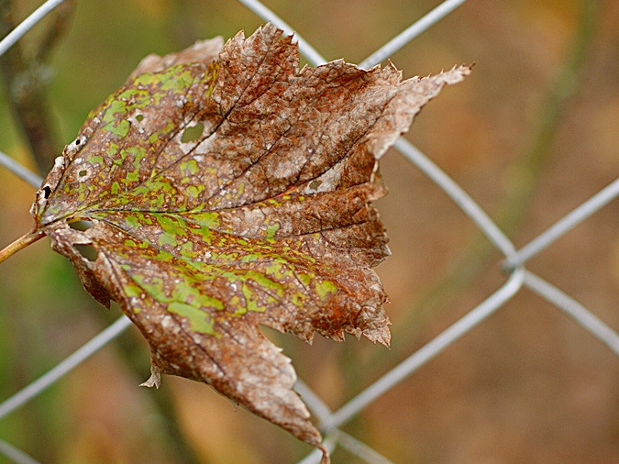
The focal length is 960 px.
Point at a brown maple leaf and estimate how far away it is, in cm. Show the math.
Position in the image: (235, 208)
Opposite edges: (149, 385), (305, 67)
Span in the image = √((305 − 149)² + (385 − 67)²) = 354 px
True span ≈ 7.1 cm
Depth = focal length × true span / span in the image = 960 × 7.1 / 354 = 19.3 cm
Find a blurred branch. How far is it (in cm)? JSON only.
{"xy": [21, 63], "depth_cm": 24.1}
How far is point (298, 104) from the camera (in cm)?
19.4
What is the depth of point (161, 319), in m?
0.180
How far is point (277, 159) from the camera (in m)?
0.196
